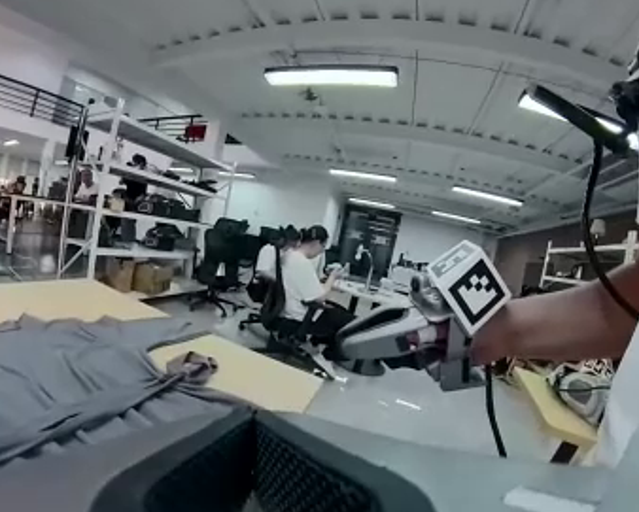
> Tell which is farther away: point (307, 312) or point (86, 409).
Point (307, 312).
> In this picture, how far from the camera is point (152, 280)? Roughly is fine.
Approximately 2.6 metres.
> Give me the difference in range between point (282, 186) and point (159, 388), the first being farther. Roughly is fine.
About 4.9 metres.
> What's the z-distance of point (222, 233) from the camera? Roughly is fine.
About 3.0 metres.
